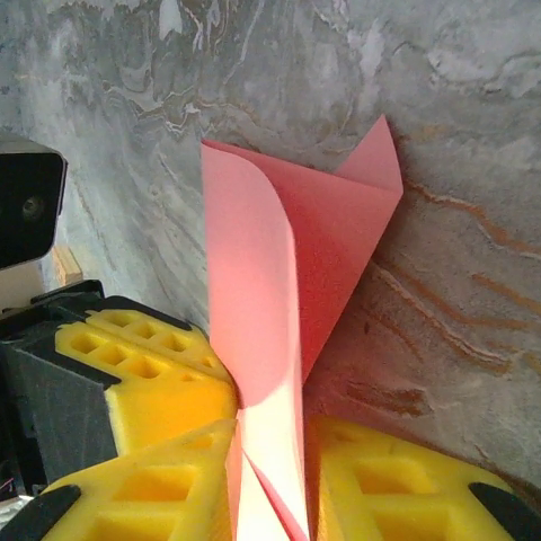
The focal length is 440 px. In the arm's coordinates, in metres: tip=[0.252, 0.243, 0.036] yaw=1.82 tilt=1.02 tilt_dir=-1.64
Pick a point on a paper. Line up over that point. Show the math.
Paper: at (294, 231)
Going straight down, the gripper lands at: (354, 408)
Gap right in the picture ~ -0.001 m
Gap up in the picture ~ 0.044 m
Picture right, in the arm's axes = (cos(yaw), sin(yaw)) = (cos(1.82), sin(1.82)) = (-0.247, 0.969)
Picture up, in the arm's axes = (-sin(yaw), cos(yaw)) = (-0.969, -0.247)
Move = gap right * picture right + gap up * picture up = -0.001 * (-0.247, 0.969) + 0.044 * (-0.969, -0.247) = (-0.042, -0.012) m
Goal = tip + move = (0.252, 0.243) + (-0.042, -0.012) = (0.210, 0.231) m
Distance to move = sqrt((-0.042)**2 + (-0.012)**2) = 0.044 m
Lined up already (within 0.02 m)? 0.044 >= 0.02, so no
